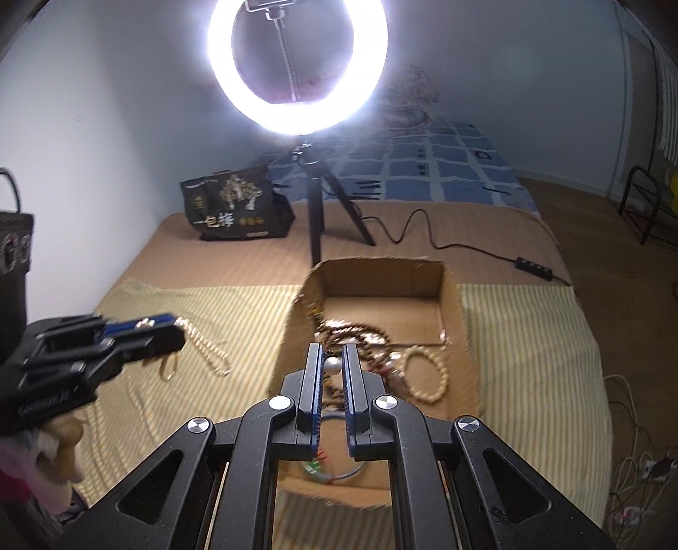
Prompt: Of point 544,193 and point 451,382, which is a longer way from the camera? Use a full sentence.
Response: Out of point 544,193 and point 451,382, the one further from the camera is point 544,193.

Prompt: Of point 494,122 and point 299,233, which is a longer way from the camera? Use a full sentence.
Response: Out of point 494,122 and point 299,233, the one further from the camera is point 494,122.

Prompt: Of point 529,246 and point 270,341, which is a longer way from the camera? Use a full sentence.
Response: Out of point 529,246 and point 270,341, the one further from the camera is point 529,246.

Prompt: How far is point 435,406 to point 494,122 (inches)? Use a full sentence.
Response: Measured in 3D, the distance from point 435,406 to point 494,122 is 61.1 in.

